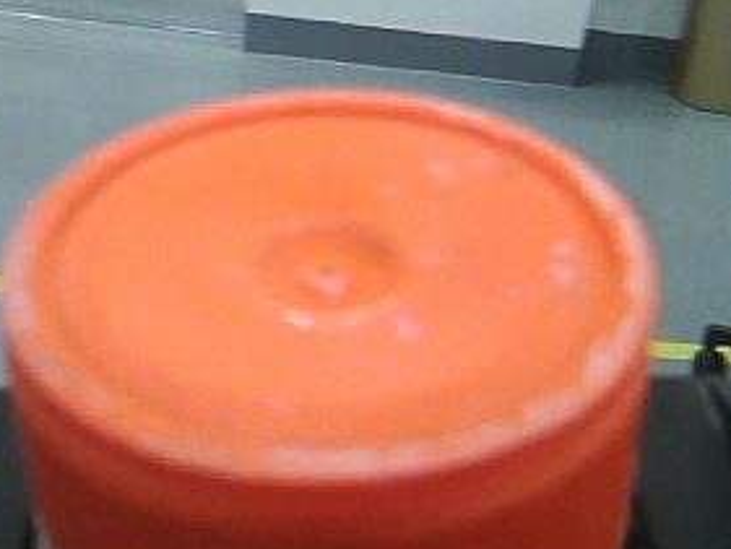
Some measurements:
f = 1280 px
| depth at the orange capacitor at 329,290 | 87 millimetres |
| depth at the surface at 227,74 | 3296 millimetres |
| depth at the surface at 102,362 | 81 millimetres |
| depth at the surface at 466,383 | 81 millimetres |
